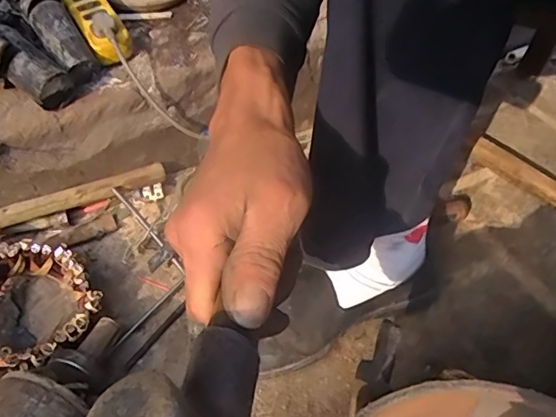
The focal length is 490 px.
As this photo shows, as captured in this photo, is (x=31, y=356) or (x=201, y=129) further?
(x=201, y=129)

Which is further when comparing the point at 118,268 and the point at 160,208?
the point at 160,208

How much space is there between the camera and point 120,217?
67.8 centimetres

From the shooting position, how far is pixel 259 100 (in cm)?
28.6

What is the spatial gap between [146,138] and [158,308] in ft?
0.783

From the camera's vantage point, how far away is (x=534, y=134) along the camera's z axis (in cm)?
82.9

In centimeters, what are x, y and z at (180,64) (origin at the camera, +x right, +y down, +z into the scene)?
(-13.9, -20.2, 68.5)

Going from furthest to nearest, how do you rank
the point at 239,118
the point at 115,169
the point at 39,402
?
1. the point at 115,169
2. the point at 39,402
3. the point at 239,118

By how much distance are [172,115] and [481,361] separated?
1.609ft

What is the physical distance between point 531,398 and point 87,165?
0.561 metres

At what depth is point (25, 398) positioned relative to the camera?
15.37 inches

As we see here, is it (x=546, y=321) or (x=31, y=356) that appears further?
(x=546, y=321)

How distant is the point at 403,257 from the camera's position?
1.649 ft

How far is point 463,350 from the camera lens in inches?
22.16

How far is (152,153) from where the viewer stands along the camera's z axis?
2.239 ft

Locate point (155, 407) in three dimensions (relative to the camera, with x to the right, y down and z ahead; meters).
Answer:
(-0.038, 0.062, 0.147)

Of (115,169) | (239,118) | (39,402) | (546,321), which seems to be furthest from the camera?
(115,169)

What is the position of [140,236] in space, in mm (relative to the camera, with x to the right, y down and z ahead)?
(-192, 39, 662)

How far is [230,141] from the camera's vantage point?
0.267 meters

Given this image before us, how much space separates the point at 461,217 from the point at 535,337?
6.90 inches

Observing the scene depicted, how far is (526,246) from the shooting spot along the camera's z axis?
0.679 m

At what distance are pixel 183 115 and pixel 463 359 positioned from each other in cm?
46.8

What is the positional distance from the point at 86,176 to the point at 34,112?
10.5cm
